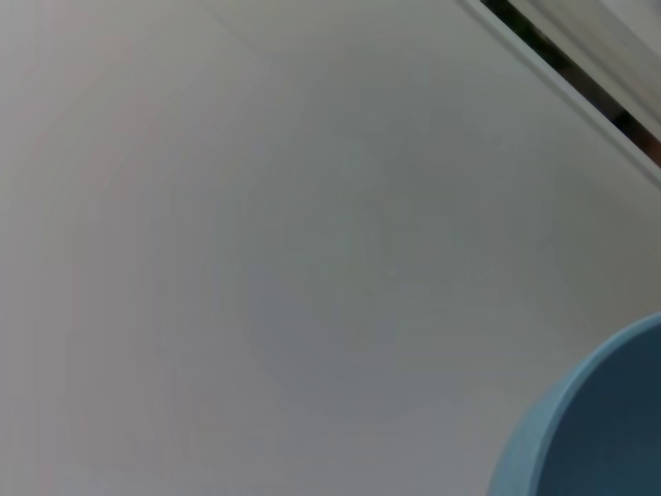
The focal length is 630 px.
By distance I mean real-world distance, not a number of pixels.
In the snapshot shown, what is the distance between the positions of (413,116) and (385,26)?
17.2cm

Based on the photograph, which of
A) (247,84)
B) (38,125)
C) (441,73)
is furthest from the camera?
(441,73)

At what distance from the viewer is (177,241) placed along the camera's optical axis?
0.484 m

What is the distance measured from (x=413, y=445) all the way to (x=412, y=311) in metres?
0.134

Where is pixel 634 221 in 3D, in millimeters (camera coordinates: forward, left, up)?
(1001, -490, 46)

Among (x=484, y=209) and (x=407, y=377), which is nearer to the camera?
(x=407, y=377)

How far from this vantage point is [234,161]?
0.564 metres

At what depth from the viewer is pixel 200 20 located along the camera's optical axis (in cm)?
64.6

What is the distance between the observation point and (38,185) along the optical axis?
0.441 meters

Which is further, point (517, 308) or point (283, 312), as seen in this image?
point (517, 308)

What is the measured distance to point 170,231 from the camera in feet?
1.591

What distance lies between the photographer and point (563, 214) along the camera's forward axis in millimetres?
881

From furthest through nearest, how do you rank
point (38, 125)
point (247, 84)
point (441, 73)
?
1. point (441, 73)
2. point (247, 84)
3. point (38, 125)

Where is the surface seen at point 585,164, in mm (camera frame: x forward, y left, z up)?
(1015, -418, 137)

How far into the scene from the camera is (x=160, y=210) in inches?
19.25

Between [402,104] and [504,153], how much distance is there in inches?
7.27

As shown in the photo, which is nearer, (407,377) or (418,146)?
(407,377)

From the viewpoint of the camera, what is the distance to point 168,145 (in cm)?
52.9

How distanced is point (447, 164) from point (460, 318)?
0.234m

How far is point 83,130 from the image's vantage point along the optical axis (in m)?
0.487

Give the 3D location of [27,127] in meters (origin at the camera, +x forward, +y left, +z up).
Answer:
(0.459, 0.214, 0.089)

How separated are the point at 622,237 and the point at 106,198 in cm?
77.1

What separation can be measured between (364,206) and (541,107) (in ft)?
1.793
